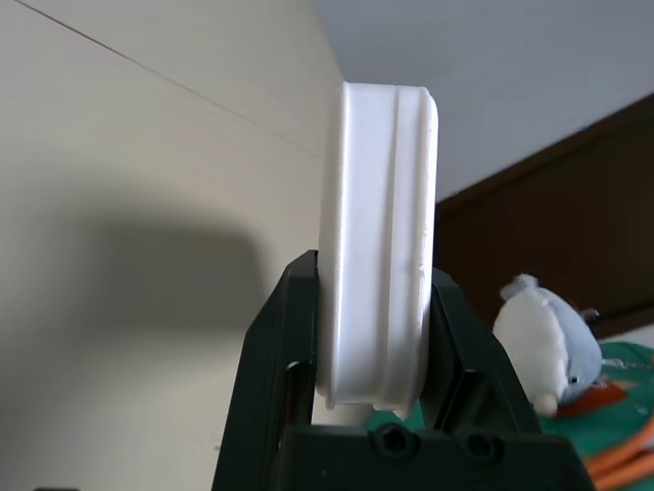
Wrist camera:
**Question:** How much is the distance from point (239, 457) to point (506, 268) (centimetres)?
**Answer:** 286.5 centimetres

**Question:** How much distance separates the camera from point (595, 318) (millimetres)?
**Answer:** 2404 millimetres

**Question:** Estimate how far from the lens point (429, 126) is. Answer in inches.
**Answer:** 4.0 inches

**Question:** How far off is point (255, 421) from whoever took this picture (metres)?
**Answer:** 0.069 metres

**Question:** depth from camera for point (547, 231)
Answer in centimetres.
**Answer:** 252.3 centimetres

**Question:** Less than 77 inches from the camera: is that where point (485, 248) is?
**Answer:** no

